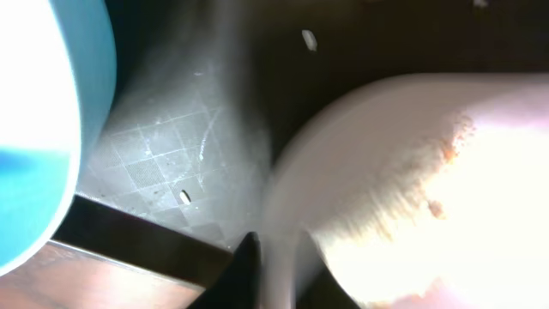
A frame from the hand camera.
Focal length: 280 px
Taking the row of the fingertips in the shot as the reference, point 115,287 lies below it.
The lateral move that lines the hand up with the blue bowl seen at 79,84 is 3.5 cm to the left.
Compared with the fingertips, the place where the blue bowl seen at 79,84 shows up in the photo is higher.
